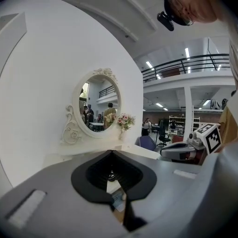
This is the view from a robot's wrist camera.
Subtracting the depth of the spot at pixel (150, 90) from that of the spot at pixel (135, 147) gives -216 centimetres.
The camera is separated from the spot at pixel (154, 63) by 403 centimetres.
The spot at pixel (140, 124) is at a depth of 124 centimetres.
